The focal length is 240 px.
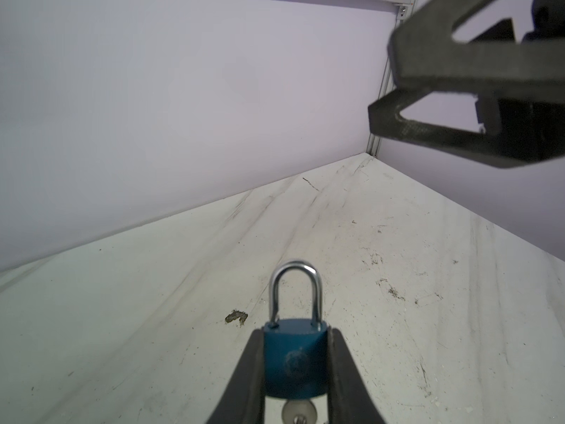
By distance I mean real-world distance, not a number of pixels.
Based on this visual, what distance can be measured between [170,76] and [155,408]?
0.447 metres

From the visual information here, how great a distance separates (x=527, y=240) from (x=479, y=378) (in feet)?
1.314

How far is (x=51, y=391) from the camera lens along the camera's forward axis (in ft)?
0.960

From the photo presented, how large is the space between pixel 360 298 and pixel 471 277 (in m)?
0.217

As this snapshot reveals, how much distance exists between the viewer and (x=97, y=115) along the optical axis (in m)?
0.399

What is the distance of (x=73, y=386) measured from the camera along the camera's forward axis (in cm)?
29.5

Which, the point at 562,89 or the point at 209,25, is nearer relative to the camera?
the point at 562,89

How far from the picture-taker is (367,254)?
17.56 inches

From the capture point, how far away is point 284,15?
0.461 m

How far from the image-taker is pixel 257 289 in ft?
1.281

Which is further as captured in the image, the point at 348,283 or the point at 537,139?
the point at 348,283

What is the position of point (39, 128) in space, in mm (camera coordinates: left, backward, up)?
(359, -375, 116)

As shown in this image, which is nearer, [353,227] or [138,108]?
[138,108]

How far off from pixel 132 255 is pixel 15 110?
0.807 feet

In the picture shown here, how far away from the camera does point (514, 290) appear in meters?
0.387

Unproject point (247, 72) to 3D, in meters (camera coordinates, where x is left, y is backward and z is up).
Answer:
(0.068, -0.479, 0.261)

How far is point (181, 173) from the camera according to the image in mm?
514

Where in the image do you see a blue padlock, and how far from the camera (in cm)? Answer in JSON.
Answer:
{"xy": [295, 363], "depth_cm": 7.9}
